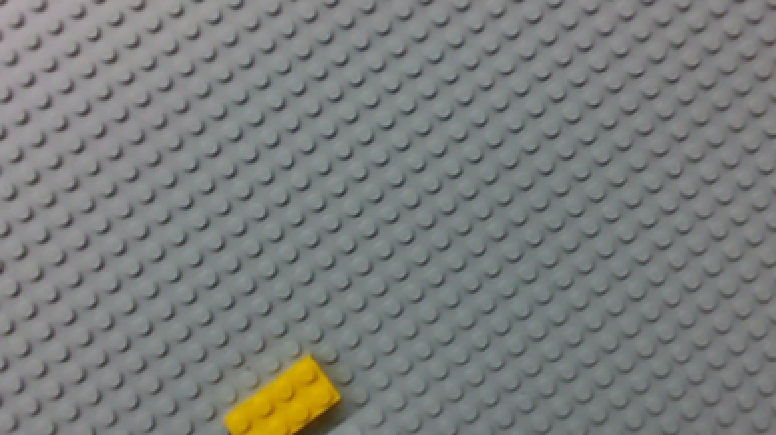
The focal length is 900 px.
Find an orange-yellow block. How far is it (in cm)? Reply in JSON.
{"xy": [269, 418], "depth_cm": 26.4}
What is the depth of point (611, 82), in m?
0.276
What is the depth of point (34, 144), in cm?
26.6
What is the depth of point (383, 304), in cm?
27.4
